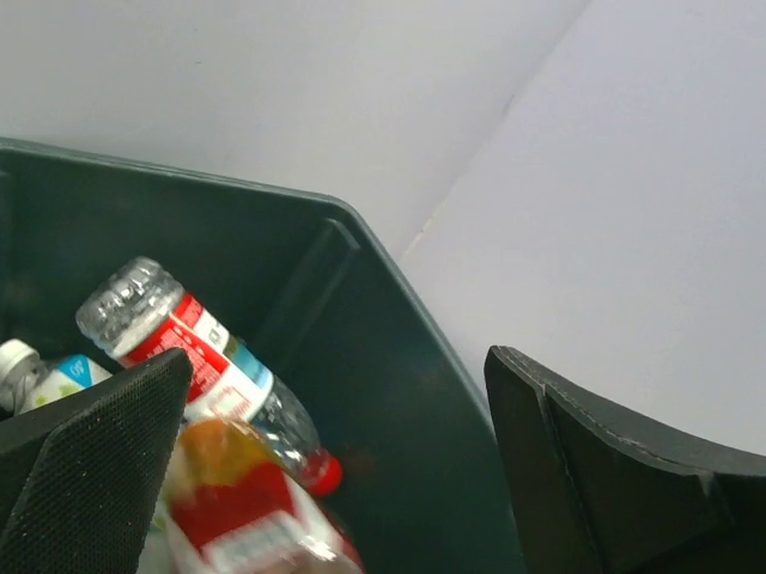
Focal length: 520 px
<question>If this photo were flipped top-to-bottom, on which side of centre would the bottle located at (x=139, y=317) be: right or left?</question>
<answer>left</answer>
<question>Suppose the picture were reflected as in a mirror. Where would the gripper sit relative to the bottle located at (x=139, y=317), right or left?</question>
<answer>left</answer>
